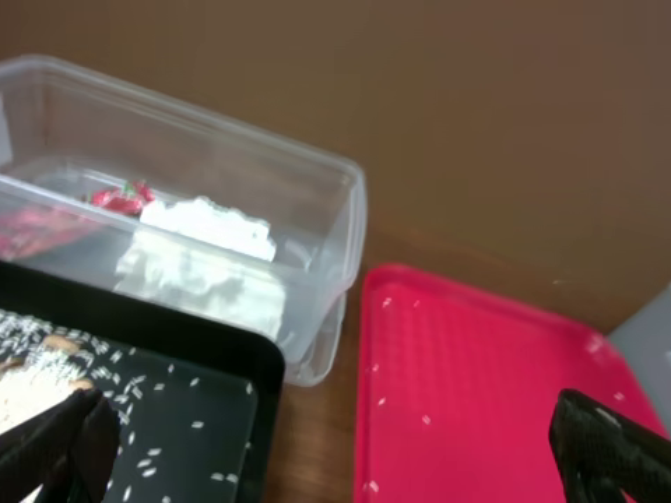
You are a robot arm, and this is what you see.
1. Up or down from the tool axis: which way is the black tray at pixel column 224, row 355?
It's down.
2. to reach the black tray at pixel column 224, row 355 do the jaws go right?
No.
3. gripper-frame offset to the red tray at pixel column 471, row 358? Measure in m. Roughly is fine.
Move the gripper 0.13 m to the right, 0.20 m down and 0.27 m forward.
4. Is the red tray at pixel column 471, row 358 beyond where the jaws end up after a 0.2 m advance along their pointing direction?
Yes.
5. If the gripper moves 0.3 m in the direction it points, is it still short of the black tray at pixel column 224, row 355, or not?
No.
